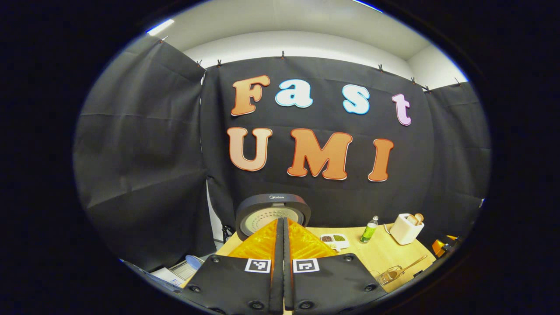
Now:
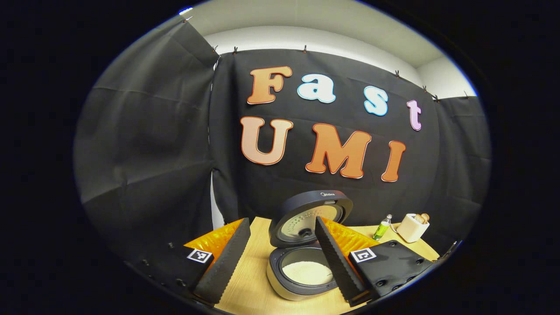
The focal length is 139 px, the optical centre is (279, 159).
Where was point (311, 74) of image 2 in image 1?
[288, 80]
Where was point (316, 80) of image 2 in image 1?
[293, 86]
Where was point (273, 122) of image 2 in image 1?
[254, 131]
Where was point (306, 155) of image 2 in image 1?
[287, 159]
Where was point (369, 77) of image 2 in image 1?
[349, 76]
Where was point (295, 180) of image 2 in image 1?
[280, 184]
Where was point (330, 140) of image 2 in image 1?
[309, 144]
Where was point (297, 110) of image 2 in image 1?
[276, 117]
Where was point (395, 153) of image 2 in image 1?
[382, 151]
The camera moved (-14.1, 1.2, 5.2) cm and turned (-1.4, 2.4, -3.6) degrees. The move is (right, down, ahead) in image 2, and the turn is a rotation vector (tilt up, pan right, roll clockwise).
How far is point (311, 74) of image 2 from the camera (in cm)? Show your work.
In image 1: (288, 80)
Lens distortion: too large to triangulate
Depth ≈ 72.8 cm
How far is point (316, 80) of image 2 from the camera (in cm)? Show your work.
In image 1: (293, 86)
Lens distortion: too large to triangulate
Depth ≈ 73.5 cm
